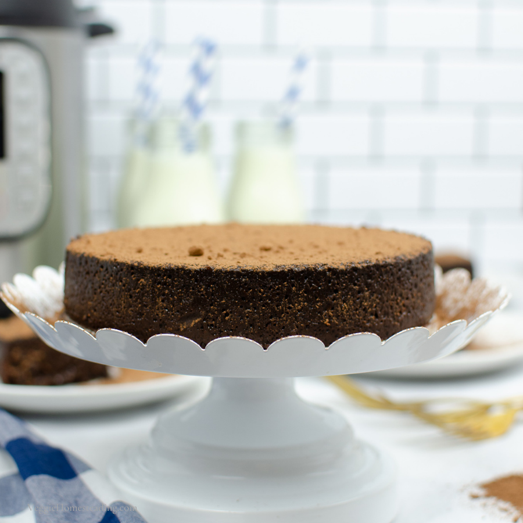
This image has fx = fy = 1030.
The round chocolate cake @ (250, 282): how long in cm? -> approximately 18.3 centimetres
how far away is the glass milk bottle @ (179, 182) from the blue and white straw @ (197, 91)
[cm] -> approximately 7.8 centimetres
